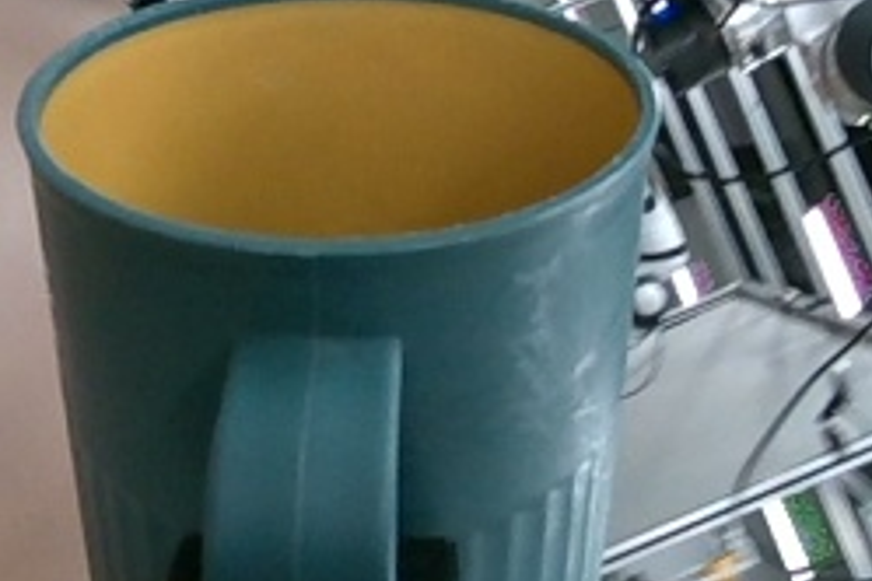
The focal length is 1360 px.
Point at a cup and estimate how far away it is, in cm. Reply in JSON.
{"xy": [337, 208], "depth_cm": 20.9}
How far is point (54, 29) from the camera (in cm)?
139.4
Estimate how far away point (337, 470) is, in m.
0.12
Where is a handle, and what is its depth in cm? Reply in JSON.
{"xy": [299, 523], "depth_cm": 12.3}
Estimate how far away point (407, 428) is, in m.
0.14
